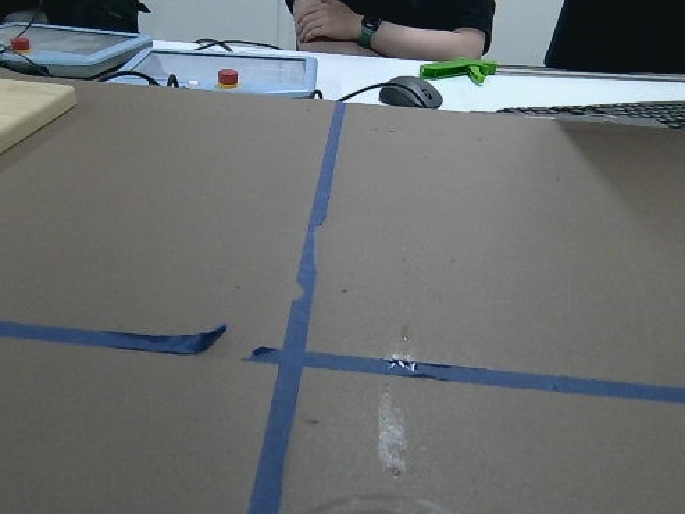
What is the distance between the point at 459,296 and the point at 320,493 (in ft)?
0.490

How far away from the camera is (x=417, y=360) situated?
29.0cm

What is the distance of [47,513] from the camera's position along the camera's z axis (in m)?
0.204

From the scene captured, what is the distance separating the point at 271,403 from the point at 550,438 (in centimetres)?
11.0

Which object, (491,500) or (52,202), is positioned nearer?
(491,500)

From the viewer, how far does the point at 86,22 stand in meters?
1.427

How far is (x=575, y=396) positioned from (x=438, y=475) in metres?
0.082

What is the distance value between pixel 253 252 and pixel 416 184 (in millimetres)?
157

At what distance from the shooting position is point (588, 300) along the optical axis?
34.8 centimetres

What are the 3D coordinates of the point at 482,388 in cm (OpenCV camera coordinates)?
(6.0, 5.6, 27.8)

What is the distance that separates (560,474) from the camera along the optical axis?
240mm

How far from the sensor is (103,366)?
0.267 meters

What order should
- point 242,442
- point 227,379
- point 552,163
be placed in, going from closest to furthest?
point 242,442 < point 227,379 < point 552,163

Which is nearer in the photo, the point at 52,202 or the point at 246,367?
the point at 246,367

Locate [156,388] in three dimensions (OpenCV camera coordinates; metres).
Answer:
(-0.076, 0.053, 0.259)

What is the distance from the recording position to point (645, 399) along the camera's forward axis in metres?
0.282

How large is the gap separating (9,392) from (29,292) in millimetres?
73

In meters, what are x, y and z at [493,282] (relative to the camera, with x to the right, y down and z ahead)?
(0.083, 0.014, 0.356)

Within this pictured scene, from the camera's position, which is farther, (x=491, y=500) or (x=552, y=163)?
(x=552, y=163)

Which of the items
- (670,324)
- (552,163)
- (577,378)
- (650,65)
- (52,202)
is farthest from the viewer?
(650,65)

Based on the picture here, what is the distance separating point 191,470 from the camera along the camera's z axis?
224mm

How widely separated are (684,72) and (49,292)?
0.694 m

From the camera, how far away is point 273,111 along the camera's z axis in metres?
0.588
